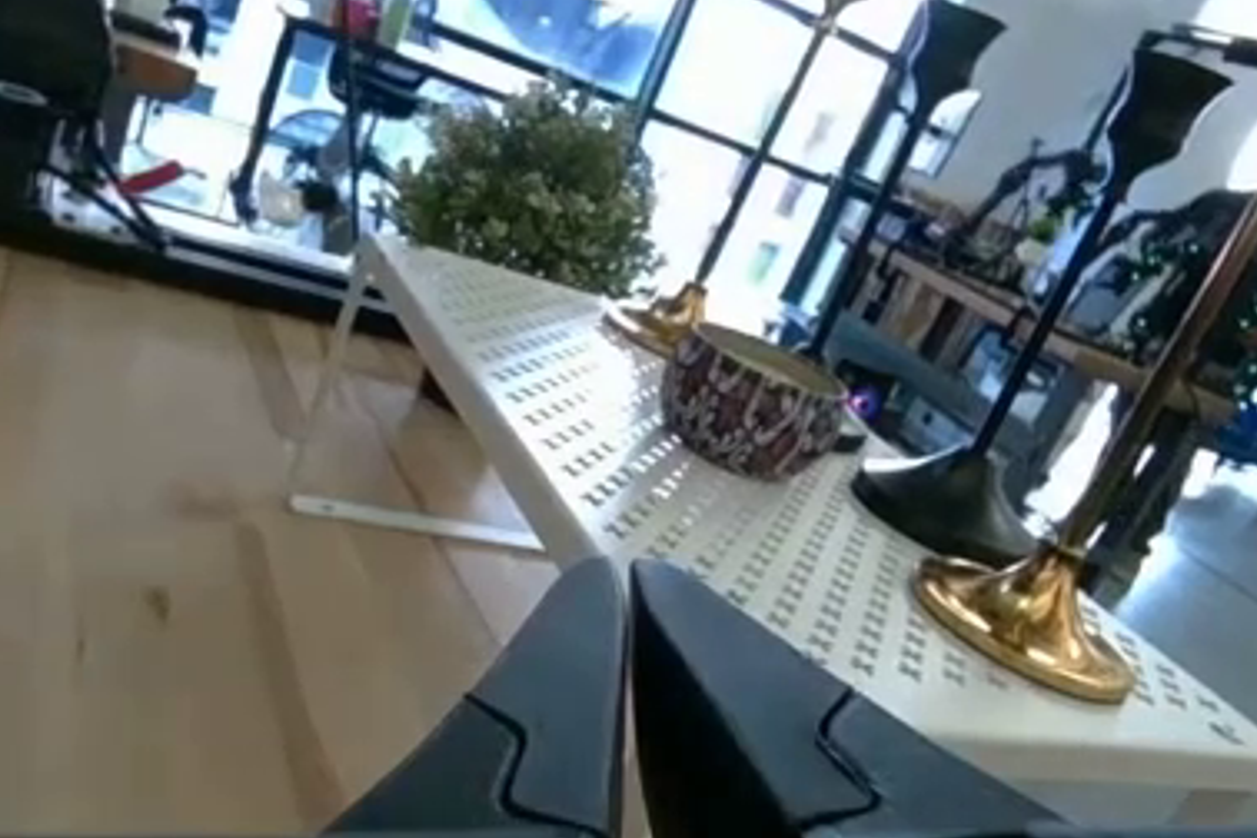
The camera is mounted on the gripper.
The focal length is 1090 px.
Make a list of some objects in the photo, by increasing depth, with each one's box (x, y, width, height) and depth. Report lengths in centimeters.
1. patterned bowl: [662, 323, 186, 156], 34.5 cm
2. black candlestick: [851, 50, 379, 515], 36.5 cm
3. black candlestick: [805, 0, 199, 362], 39.1 cm
4. green potted plant: [392, 83, 270, 216], 61.3 cm

